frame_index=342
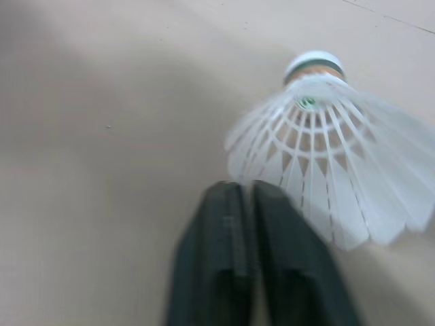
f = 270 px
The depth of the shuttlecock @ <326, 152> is 10.7 cm.
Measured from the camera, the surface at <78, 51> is 15.6 cm away.
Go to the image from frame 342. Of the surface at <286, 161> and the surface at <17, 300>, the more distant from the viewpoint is the surface at <286, 161>.
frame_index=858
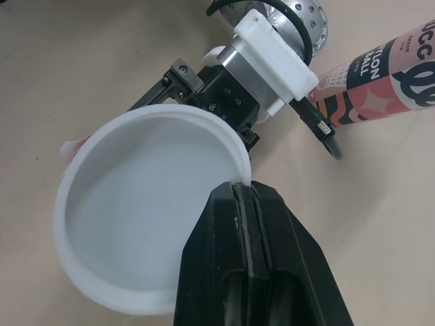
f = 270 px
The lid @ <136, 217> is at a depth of 10.4 cm.
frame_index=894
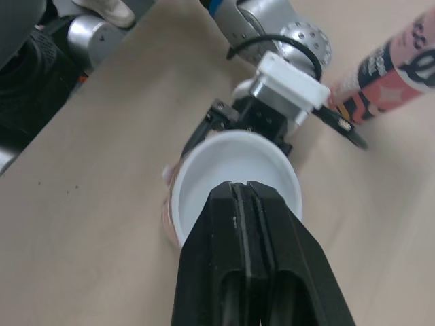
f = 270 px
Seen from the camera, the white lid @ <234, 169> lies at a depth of 12.9 cm.
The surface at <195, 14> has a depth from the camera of 30.8 cm.
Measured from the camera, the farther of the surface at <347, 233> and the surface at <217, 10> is the surface at <347, 233>.
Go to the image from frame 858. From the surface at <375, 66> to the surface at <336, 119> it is 5.9 cm.
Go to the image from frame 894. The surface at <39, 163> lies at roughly 23.5 cm from the camera.
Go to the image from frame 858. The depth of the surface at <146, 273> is 9.7 cm.
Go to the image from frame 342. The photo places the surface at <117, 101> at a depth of 13.0 cm.
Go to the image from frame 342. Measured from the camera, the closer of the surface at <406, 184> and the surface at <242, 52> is the surface at <406, 184>.
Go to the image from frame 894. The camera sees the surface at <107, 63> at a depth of 27.0 cm.
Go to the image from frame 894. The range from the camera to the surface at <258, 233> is 6.5 cm.
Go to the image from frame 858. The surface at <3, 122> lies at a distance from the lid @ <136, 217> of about 15.7 cm.
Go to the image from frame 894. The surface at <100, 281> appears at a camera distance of 23.1 cm.
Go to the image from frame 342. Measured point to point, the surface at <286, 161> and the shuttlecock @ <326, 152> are 1.7 cm apart.
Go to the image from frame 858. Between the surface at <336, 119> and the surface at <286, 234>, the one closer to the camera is the surface at <286, 234>.
